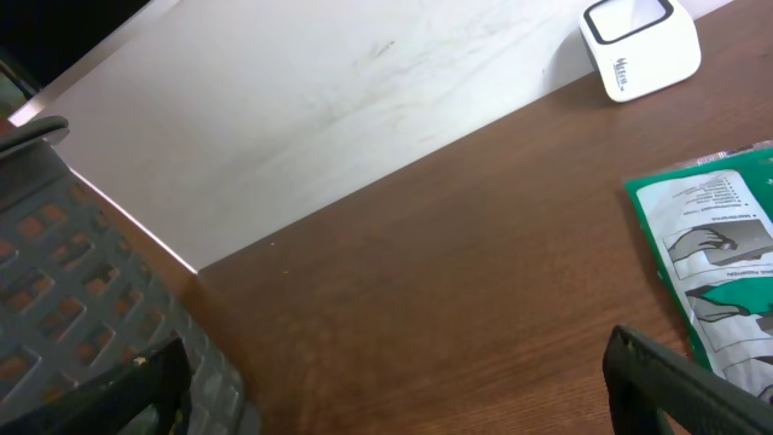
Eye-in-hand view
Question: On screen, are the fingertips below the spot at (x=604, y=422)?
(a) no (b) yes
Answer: (a)

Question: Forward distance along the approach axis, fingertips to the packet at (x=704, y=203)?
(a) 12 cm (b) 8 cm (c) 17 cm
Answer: (c)

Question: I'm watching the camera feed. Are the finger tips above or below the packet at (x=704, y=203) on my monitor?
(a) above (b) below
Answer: (b)

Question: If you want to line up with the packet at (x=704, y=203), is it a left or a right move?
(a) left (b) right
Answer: (b)

